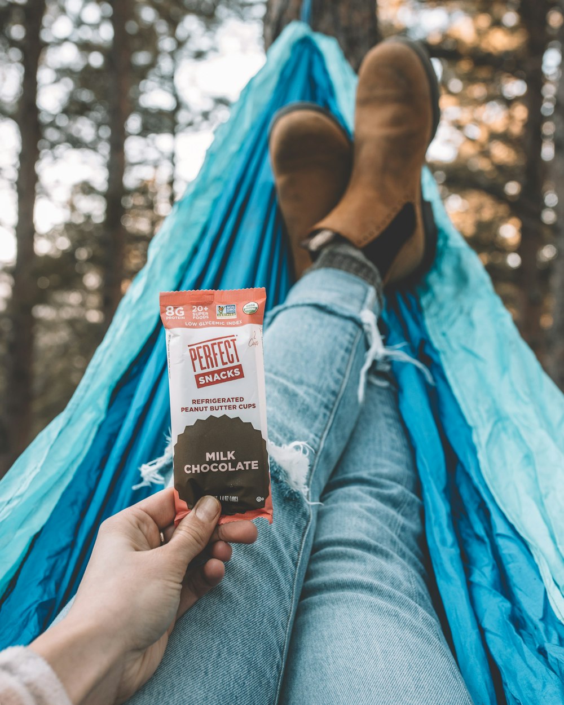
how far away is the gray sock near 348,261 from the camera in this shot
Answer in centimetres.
approx. 68.7 cm
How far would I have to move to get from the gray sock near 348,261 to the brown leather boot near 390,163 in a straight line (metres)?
approx. 0.152 m
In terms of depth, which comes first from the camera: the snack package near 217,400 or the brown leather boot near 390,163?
the snack package
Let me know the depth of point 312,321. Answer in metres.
approx. 0.591 m
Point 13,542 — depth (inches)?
approx. 19.4 in
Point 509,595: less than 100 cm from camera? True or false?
true
